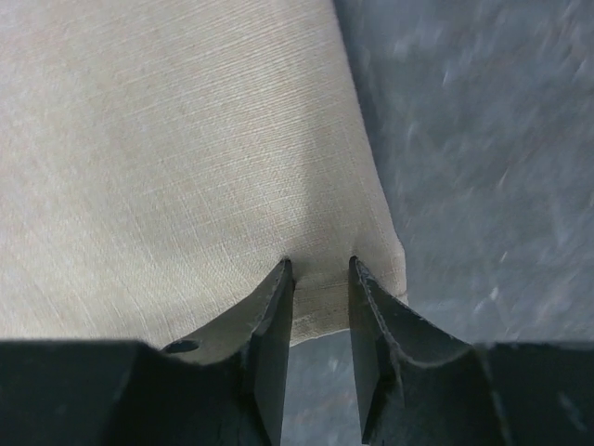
Between pixel (586, 329) and pixel (472, 87), the object deeper in the scene is pixel (586, 329).
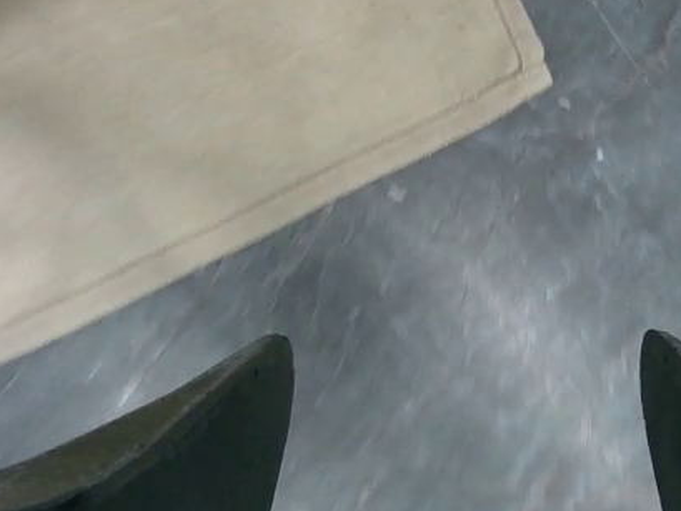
Between pixel (10, 503) and pixel (438, 282), the object deeper in the scene is pixel (438, 282).
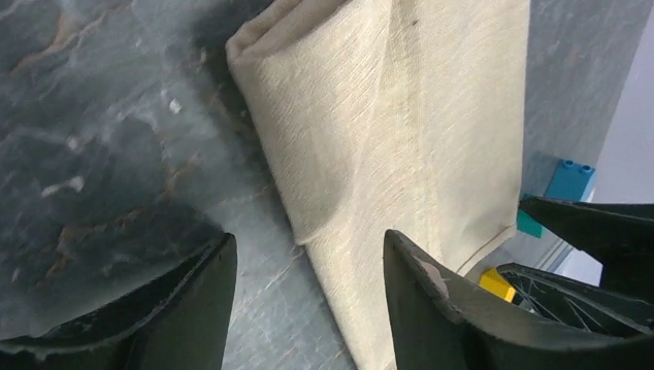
Between pixel (186, 205) and pixel (419, 309), the object deeper in the scene is pixel (186, 205).
